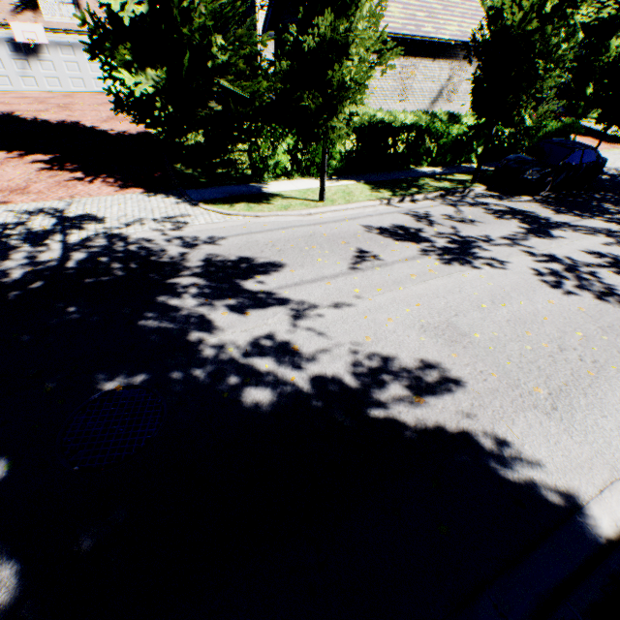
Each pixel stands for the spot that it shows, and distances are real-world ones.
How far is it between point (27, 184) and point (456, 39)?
19615mm

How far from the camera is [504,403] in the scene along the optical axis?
166 inches

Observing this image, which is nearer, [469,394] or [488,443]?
[488,443]

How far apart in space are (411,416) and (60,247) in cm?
817

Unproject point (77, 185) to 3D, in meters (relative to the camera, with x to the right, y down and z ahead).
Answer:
(-7.74, -4.15, 10.34)

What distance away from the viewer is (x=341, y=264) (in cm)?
706

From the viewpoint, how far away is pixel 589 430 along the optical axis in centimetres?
393

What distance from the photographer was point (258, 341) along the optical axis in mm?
4953

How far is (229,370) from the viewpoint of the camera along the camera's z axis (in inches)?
176

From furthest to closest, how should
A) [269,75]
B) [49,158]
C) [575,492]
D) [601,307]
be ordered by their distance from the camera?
[49,158], [269,75], [601,307], [575,492]

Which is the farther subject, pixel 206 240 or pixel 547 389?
pixel 206 240

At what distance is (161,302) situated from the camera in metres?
5.64

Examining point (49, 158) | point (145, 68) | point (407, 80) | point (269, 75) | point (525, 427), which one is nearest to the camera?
point (525, 427)

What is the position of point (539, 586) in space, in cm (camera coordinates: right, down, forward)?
(200, 242, 271)

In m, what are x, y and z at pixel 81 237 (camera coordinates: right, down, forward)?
(-5.51, -1.74, 7.48)

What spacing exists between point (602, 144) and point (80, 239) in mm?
31720

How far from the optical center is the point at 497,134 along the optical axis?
1523cm

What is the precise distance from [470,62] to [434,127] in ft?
9.51

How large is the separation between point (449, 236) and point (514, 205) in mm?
4453

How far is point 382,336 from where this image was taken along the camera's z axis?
5.18m

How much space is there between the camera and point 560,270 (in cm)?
724

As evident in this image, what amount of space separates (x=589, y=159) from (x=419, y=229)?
922 cm

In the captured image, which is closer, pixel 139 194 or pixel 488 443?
pixel 488 443
